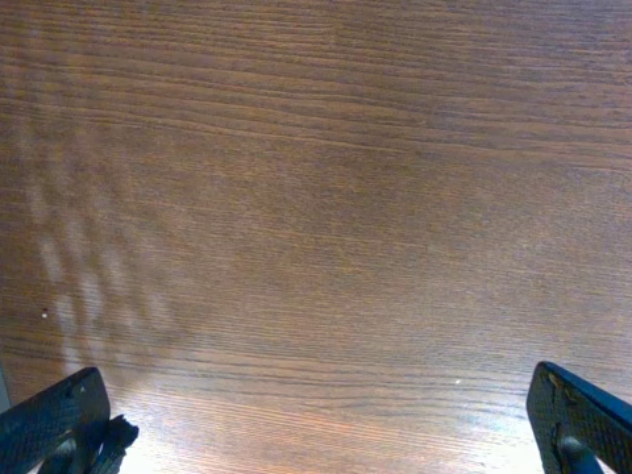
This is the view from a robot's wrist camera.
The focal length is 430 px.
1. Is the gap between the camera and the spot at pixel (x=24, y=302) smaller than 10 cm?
no
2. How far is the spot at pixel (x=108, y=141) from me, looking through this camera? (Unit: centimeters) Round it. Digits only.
26
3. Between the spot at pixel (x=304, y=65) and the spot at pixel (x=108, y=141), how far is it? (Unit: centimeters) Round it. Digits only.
13
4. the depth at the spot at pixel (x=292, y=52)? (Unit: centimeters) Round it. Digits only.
23
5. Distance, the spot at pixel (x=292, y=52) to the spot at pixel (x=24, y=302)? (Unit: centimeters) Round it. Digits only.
24
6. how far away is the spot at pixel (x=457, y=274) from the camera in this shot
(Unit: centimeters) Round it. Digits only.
25
